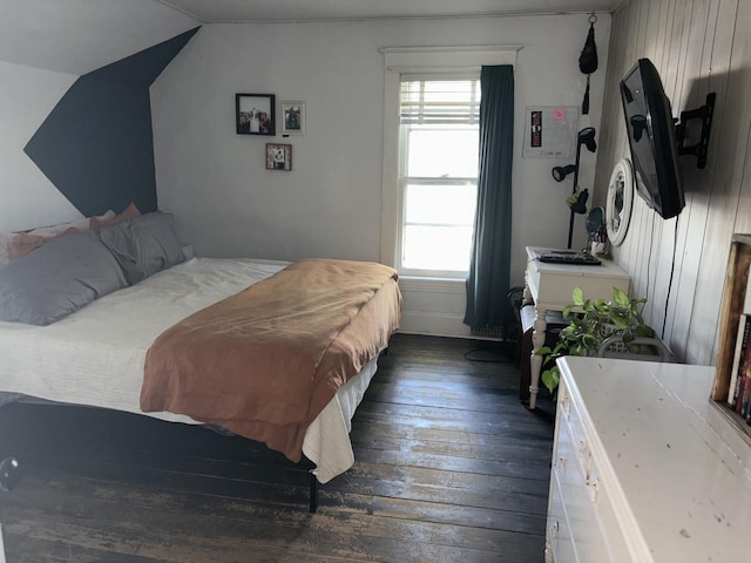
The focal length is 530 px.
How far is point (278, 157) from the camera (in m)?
4.309
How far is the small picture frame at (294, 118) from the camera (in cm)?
423.0
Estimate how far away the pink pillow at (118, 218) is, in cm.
357.4
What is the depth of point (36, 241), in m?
2.893
